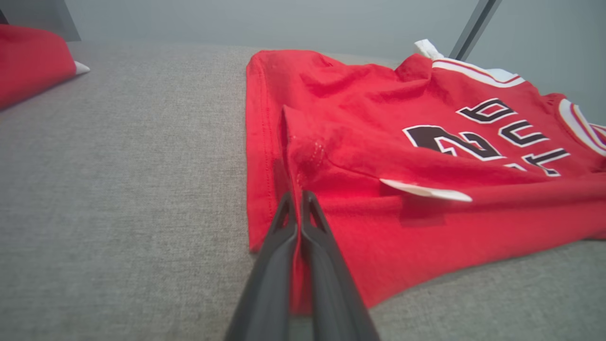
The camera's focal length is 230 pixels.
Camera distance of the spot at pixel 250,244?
Roughly 11.1 centimeters from the viewpoint.
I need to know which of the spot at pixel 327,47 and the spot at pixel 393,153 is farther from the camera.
The spot at pixel 327,47, it's more distant.
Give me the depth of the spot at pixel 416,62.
23.6 centimeters.
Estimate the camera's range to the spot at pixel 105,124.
It's about 15.2 centimeters away.
